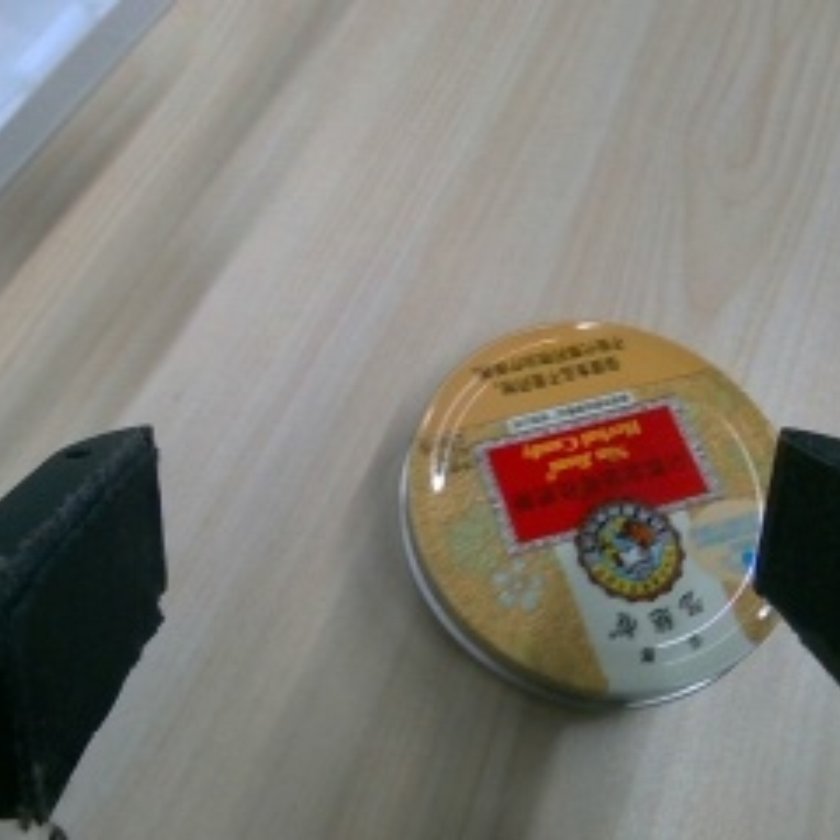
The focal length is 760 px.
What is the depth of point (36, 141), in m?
0.195
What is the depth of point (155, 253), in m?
0.181
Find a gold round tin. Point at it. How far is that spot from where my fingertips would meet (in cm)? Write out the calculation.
Where the fingertips would meet: pixel (460, 470), depth ~ 11.4 cm
Gold round tin: pixel (589, 463), depth ~ 13.5 cm
Ahead = object depth - fingertip depth = 13.5 - 11.4 = 2.1 cm
Right of the fingertips ~ 2.5 cm
Down from the fingertips ~ 0.0 cm
Distance = sqrt(ahead**2 + right**2 + down**2) = sqrt(2.1**2 + 2.5**2 + 0.0**2) = 3.3 cm
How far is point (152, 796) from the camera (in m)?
0.131
